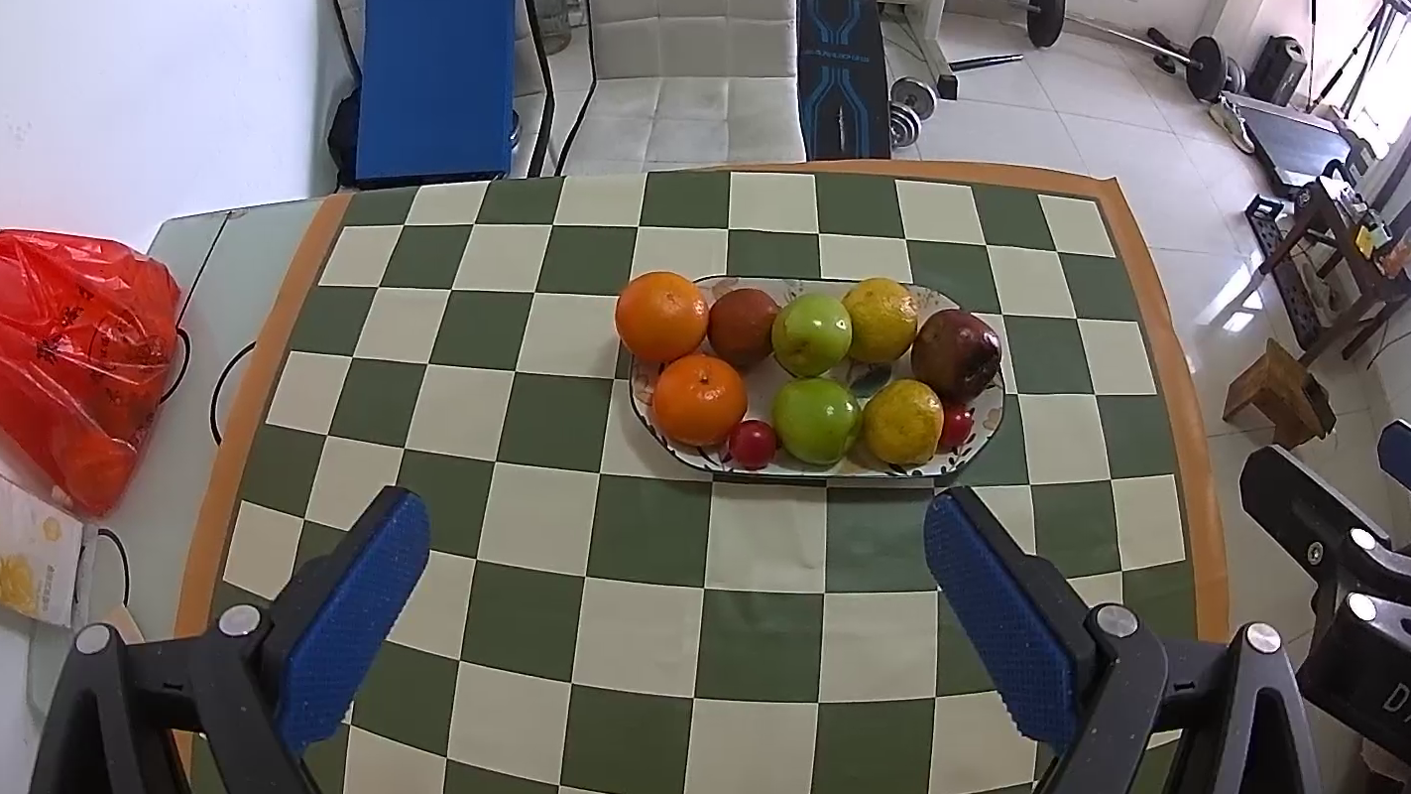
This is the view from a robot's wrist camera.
**Question:** Depth estimate for the plate, please. Tell me briefly.
**Answer:** Estimated at 38.0cm.

**Question:** will need to grip the green apple @ [809, 334], how wide is it
Tell me briefly.
**Answer:** Maybe 5.4cm.

**Question:** What's the camera depth reading for the green apple @ [809, 334]? Tell me briefly.
**Answer:** 38.4cm, roughly.

